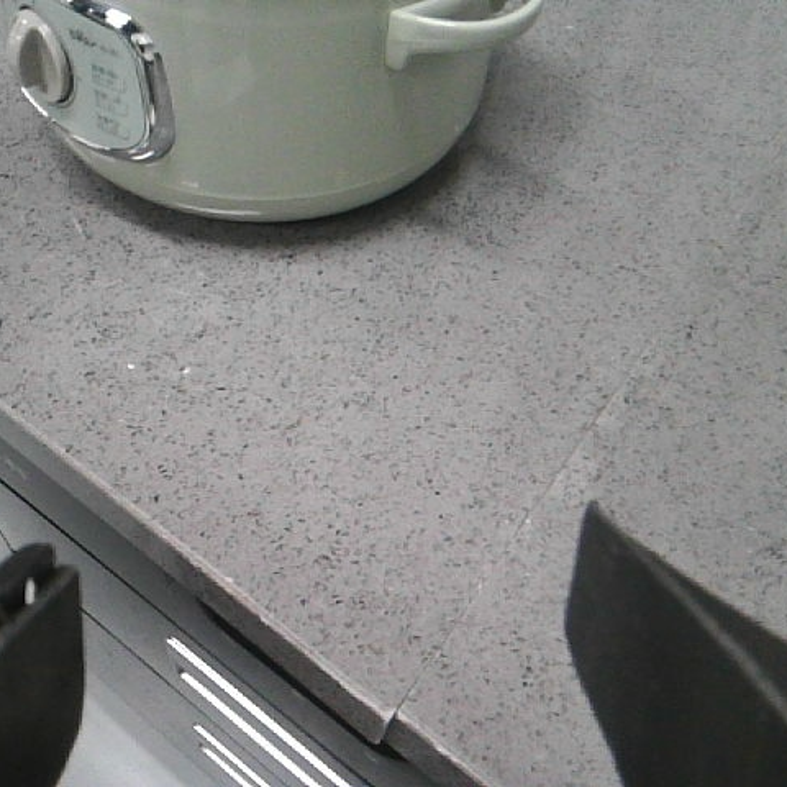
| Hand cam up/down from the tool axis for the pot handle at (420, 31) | up |
